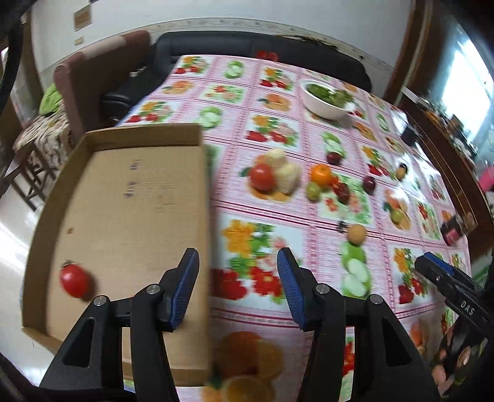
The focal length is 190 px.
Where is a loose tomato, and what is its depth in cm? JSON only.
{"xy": [262, 177], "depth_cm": 23.0}
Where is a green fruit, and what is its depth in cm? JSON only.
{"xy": [312, 191], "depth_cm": 23.7}
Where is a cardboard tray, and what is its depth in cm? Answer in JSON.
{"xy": [123, 198], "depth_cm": 20.7}
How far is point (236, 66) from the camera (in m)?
0.44
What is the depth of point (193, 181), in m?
0.24
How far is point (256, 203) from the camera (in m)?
0.23
